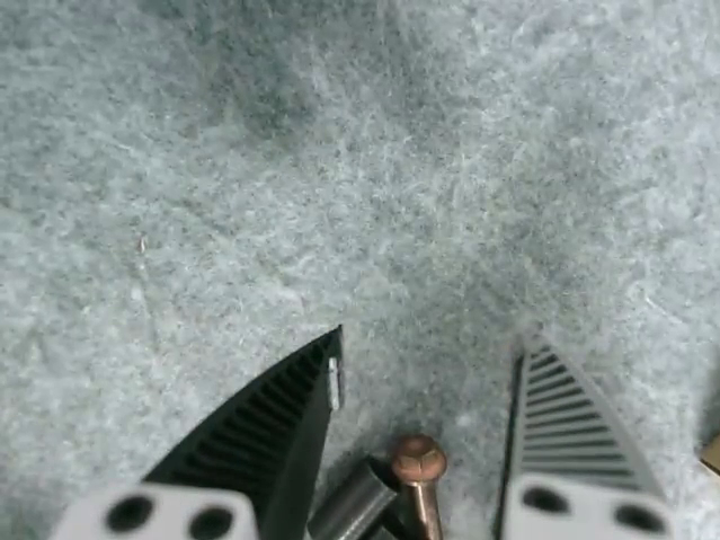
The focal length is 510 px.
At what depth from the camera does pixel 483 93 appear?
0.170 m

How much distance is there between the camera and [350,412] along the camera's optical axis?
184mm

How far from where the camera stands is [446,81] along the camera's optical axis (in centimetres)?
16.7

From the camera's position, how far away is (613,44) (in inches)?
6.94

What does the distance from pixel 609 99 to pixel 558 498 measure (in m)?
0.153

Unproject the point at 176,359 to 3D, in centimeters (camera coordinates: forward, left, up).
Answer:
(16.9, 6.1, -2.9)

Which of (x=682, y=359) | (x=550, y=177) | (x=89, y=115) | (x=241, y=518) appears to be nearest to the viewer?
(x=241, y=518)

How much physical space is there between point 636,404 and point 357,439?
4.49 inches

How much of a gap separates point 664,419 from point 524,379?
150 millimetres

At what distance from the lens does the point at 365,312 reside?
0.583ft

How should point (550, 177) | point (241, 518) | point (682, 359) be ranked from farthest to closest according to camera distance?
point (682, 359) > point (550, 177) > point (241, 518)

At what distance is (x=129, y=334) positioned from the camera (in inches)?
6.46

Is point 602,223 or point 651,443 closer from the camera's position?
point 602,223

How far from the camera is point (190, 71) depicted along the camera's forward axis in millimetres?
153

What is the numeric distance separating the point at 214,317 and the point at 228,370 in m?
0.019

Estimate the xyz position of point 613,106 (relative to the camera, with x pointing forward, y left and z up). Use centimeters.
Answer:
(18.0, -8.9, 5.8)

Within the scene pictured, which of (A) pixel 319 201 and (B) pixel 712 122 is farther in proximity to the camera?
(B) pixel 712 122

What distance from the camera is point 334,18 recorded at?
0.158 meters

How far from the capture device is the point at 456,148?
0.172 meters

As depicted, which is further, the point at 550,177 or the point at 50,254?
the point at 550,177

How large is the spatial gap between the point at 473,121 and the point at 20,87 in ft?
0.453

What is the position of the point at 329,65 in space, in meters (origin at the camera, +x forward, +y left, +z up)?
(0.160, 0.010, 0.064)

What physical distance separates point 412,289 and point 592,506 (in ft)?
0.372
